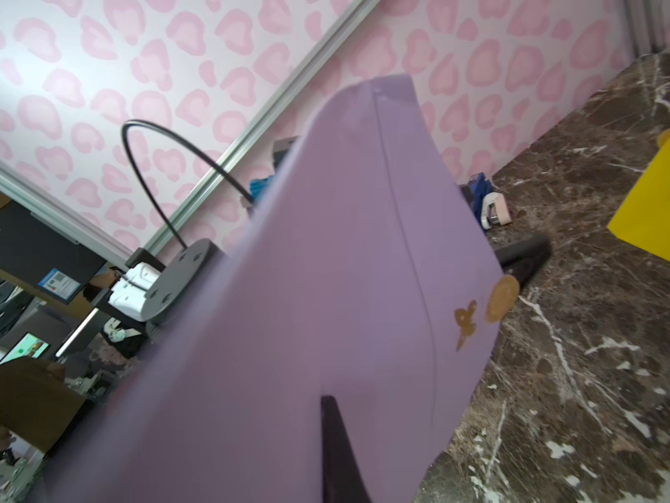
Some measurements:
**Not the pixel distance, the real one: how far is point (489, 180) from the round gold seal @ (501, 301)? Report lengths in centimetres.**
51.7 centimetres

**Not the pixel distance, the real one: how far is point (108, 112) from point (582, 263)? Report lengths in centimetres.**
80.3 centimetres

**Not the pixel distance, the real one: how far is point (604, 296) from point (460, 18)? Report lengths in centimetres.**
46.7 centimetres

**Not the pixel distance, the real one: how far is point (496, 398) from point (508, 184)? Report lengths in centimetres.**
37.2 centimetres

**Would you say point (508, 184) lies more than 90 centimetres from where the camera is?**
no

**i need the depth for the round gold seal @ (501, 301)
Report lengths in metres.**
0.157 metres

